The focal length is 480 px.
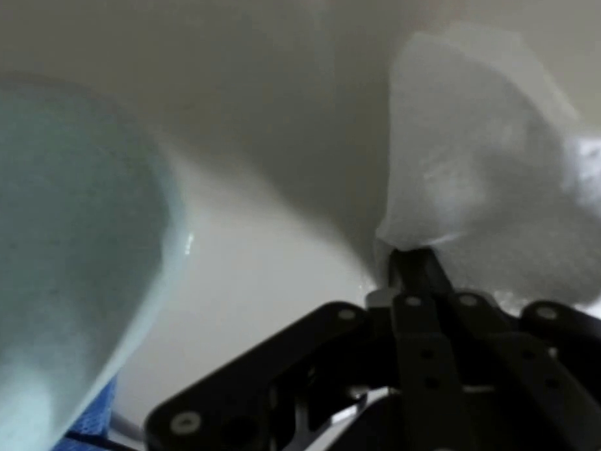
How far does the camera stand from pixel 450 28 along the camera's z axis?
5.41 inches

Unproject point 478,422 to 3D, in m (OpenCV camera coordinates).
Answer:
(0.032, 0.036, 0.085)

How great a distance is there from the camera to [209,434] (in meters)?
0.084

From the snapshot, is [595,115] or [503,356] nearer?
[503,356]

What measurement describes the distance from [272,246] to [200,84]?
2.24 inches

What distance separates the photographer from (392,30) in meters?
0.138

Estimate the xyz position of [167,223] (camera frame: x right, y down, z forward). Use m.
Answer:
(-0.043, -0.001, 0.158)

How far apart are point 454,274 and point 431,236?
15mm

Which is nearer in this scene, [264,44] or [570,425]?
[570,425]

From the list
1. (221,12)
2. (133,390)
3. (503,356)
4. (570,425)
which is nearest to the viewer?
(570,425)

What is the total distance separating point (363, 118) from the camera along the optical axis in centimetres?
14.7

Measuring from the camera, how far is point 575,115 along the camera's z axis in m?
0.145

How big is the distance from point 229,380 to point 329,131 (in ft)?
0.273

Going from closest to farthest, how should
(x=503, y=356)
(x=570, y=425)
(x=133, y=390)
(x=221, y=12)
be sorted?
1. (x=570, y=425)
2. (x=503, y=356)
3. (x=221, y=12)
4. (x=133, y=390)

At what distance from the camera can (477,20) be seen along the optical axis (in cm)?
13.7

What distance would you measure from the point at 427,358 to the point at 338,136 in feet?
0.257

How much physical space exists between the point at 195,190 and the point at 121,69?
0.135ft

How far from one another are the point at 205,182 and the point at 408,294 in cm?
7.3

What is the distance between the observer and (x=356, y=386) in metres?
0.123

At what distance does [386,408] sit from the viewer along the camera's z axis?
0.297ft

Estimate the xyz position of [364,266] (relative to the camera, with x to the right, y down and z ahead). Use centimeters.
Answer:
(2.3, 1.5, 16.7)

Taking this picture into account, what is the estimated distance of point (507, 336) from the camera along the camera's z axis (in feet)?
0.333

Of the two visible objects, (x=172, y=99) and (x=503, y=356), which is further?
(x=172, y=99)
